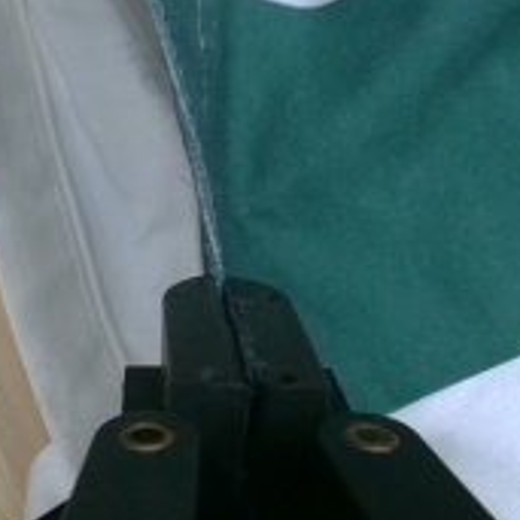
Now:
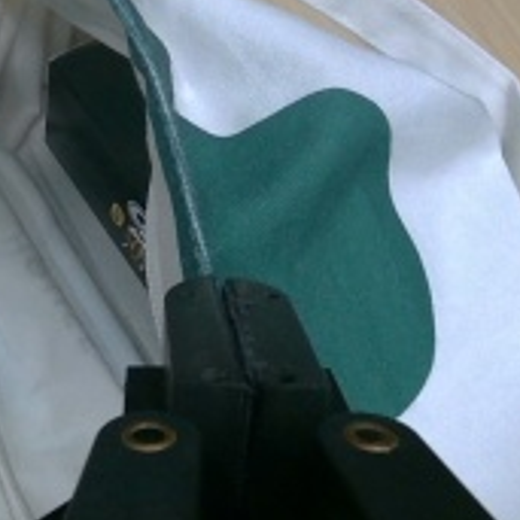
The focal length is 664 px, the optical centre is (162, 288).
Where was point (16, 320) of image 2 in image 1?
[126, 148]
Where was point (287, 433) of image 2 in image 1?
on the gripper
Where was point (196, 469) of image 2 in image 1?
on the gripper
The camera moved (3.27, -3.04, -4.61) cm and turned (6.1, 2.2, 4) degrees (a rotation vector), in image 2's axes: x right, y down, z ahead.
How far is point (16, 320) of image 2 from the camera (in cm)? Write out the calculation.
Match in image 1: (126, 148)
Lens distortion: small
Corrected for the turn = (126, 148) rotated by (-6.1, -2.2, -4) degrees = (94, 224)
Shift in y = 224 − 320 = -96 px
Pixels from centre = 224 − 288 = -64 px
Depth = (focal length × move down − pixels from centre × move ahead) / shift = (664 × (-3.04) − (-64) × (-4.61)) / (-96) = (-2018.56 − 295.04) / (-96) = -2313.6 / (-96) = 24.1 cm
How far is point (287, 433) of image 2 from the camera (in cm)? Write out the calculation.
Match in image 1: it moves with the camera, so can't triangulate
Depth ≈ 7.8 cm
